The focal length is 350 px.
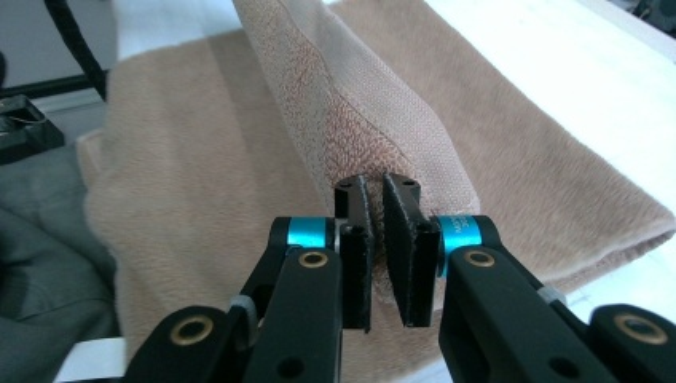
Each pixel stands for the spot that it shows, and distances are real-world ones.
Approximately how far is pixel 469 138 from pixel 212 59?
0.24 meters

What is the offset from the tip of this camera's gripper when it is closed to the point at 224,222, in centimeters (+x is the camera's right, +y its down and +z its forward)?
(-8.2, 1.4, 11.2)

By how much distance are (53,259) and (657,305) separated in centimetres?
44.4

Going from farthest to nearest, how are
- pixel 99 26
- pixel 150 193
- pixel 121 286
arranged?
pixel 99 26, pixel 150 193, pixel 121 286

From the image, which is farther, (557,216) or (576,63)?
(576,63)

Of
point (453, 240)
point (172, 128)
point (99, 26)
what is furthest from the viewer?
point (99, 26)

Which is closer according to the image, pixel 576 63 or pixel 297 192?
pixel 297 192

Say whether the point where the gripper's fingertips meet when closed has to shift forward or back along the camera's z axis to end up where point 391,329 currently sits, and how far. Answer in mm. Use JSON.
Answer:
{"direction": "forward", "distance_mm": 69}

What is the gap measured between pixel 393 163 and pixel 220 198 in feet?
0.46

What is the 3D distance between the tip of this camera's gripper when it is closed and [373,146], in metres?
0.04

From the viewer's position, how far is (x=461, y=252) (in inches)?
2.85

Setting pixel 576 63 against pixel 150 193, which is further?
pixel 576 63

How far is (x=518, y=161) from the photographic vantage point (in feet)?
0.81

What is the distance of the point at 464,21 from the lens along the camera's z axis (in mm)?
379

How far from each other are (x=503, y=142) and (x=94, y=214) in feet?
0.94

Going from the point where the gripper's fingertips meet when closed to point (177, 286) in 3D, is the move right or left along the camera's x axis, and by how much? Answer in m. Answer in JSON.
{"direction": "left", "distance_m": 0.100}

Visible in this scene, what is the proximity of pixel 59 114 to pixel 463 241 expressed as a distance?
5.185 feet

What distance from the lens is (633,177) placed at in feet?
0.83

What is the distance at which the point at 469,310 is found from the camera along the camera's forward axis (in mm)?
61

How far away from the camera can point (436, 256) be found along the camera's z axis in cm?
7.9

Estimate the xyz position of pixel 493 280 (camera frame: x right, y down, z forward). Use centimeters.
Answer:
(2.9, 1.6, 6.4)

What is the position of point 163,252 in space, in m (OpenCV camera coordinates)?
(-0.105, 0.037, 0.209)

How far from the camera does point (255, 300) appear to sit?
7.0cm

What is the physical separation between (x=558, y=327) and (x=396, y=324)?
0.14 meters

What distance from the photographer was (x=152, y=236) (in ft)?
0.70

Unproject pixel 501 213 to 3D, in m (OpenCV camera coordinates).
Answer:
(0.106, 0.014, 0.223)

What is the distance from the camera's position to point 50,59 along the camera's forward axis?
1.33 m
